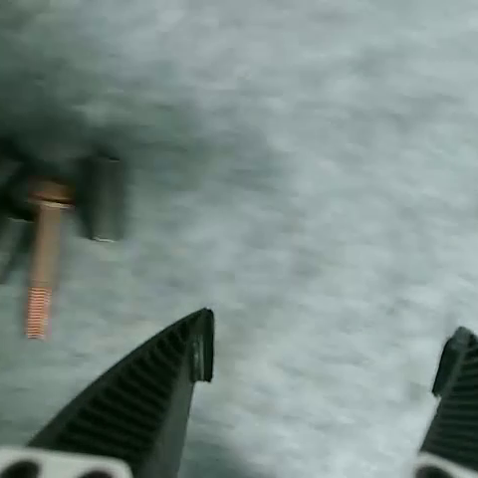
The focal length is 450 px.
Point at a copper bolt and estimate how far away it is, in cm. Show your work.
Location: (50, 196)
Edges: (45, 335), (51, 182)
Size in the image = sqrt((51 - 45)^2 + (335 - 182)^2) = 153 px
Actual size ≈ 6.9 cm
Depth = focal length * actual size / size in the image = 450 * 6.9 / 153 = 20.3 cm
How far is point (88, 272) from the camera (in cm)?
19.9
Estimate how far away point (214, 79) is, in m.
0.183
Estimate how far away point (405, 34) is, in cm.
17.9
